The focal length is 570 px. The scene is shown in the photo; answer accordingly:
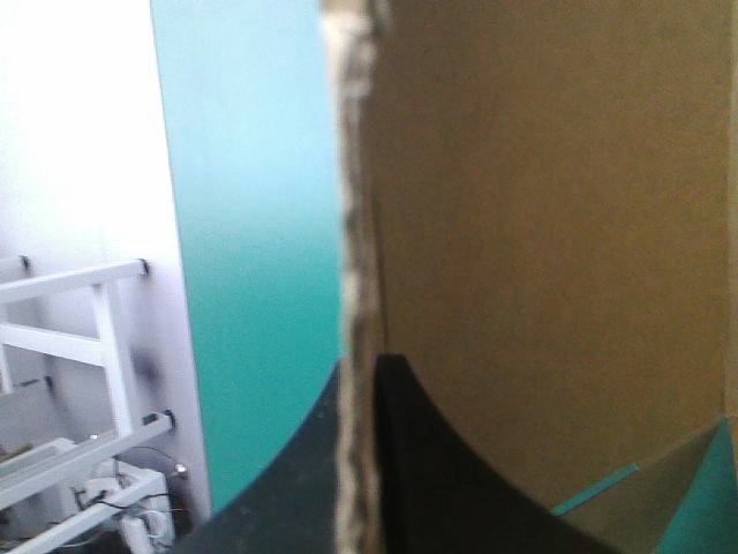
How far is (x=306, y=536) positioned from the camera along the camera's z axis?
0.060 metres

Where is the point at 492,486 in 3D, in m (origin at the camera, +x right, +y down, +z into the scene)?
(0.016, 0.030, 0.072)

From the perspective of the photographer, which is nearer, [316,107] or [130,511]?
[316,107]

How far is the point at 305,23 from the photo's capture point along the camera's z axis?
0.397m

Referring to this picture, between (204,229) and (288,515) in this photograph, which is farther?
(204,229)

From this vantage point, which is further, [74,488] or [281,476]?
[74,488]

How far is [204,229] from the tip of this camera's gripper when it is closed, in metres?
0.435

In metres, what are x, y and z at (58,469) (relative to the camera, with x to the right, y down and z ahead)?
(-1.248, 0.901, 2.351)

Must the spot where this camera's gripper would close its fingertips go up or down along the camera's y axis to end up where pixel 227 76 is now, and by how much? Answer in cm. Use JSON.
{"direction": "up", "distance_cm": 17.1}

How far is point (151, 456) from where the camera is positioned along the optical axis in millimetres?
2699

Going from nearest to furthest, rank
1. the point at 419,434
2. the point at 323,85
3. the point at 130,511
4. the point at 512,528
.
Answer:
1. the point at 512,528
2. the point at 419,434
3. the point at 323,85
4. the point at 130,511

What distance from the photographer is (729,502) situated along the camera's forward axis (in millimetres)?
274

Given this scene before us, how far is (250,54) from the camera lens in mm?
440

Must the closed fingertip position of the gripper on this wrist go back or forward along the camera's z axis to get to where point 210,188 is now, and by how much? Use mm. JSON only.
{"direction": "forward", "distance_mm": 392}

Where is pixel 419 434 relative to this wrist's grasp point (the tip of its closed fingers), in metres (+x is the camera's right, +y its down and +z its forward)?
(0.007, -0.004, -0.035)

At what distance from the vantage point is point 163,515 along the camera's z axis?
247.2cm

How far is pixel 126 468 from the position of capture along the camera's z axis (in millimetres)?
2647

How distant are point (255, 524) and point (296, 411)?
43.4cm

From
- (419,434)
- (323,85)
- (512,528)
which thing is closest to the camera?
(512,528)

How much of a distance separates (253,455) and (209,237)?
0.211m

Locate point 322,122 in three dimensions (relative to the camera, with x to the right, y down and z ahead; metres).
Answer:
(-0.030, -0.089, 0.402)

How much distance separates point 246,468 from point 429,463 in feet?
1.727

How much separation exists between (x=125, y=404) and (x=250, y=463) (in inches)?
89.96

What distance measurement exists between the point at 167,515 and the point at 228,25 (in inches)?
100.17

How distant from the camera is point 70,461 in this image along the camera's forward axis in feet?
7.888

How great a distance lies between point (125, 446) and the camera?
8.439ft
